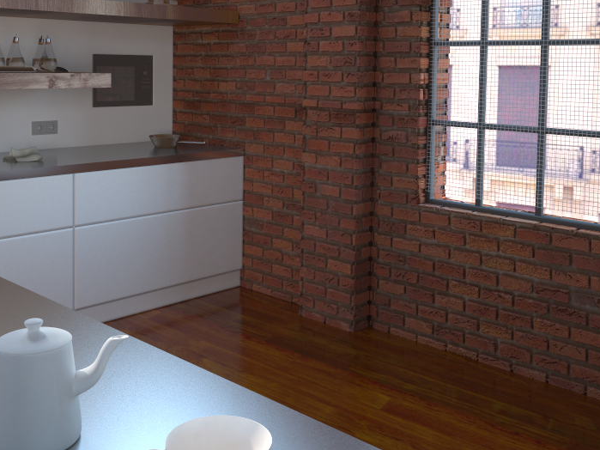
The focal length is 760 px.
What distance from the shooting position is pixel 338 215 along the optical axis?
4.03 m

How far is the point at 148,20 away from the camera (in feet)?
14.0

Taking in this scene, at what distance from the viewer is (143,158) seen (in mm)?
4100

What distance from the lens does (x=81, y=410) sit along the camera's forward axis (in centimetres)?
109

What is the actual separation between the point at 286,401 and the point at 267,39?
213 centimetres

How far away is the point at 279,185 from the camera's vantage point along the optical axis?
14.7ft

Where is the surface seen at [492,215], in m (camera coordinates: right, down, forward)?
(0.90, -0.05, 3.61)

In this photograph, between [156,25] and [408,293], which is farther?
[156,25]

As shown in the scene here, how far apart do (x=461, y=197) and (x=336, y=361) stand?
403 cm

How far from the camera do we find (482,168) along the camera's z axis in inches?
144

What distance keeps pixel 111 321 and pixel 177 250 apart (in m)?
0.54

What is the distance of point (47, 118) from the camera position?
4.41 meters

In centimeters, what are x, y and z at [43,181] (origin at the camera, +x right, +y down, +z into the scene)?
(-126, -21, 369)

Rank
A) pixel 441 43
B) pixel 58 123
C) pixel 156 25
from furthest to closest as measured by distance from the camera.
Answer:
pixel 156 25
pixel 58 123
pixel 441 43

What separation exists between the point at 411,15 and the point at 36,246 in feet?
7.13

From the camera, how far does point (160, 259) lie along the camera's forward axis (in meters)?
4.30

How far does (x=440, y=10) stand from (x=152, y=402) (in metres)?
2.96

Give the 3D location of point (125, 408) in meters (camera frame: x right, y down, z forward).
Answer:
(-0.24, 0.25, 1.10)

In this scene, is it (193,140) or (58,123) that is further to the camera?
(193,140)

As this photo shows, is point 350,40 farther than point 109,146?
No

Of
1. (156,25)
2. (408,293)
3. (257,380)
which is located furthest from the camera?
(156,25)

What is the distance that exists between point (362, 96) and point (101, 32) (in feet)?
5.92

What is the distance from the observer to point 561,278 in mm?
3372
